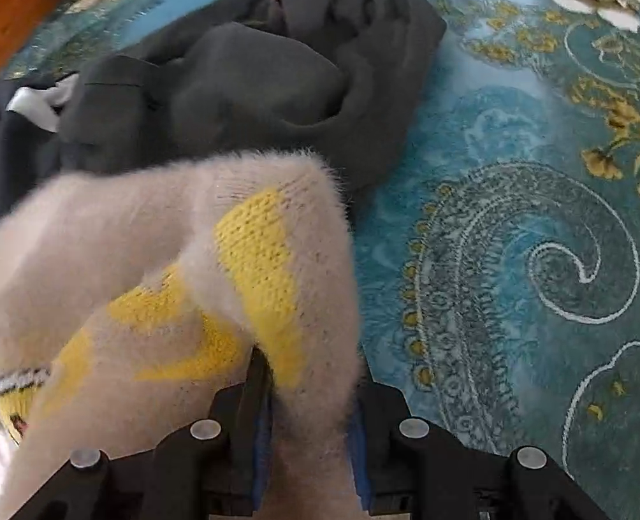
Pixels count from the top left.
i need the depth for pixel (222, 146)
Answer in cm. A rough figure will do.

~22 centimetres

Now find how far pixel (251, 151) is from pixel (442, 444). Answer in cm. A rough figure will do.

~18 centimetres

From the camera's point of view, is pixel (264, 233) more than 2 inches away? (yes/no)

Yes

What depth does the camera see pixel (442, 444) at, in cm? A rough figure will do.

~7 centimetres

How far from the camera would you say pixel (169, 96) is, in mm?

~258 millimetres

